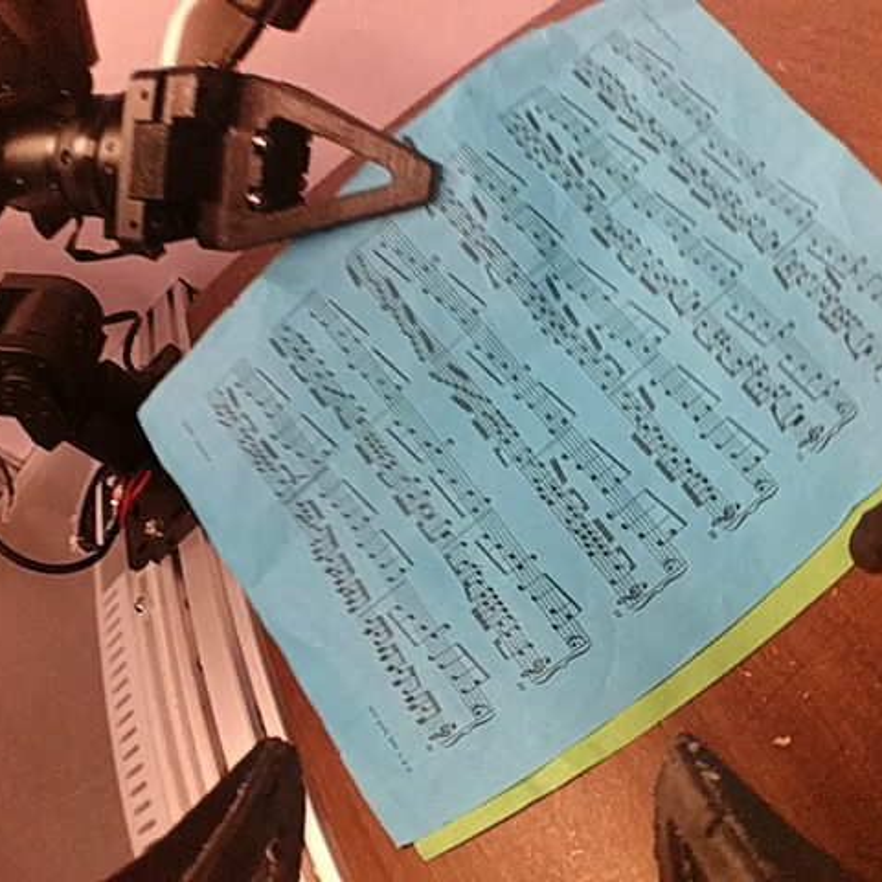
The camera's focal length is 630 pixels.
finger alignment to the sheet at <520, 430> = 17 millimetres right, 1 millimetre up.
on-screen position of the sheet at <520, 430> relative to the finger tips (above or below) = Above.
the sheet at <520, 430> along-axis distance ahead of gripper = 139 millimetres.
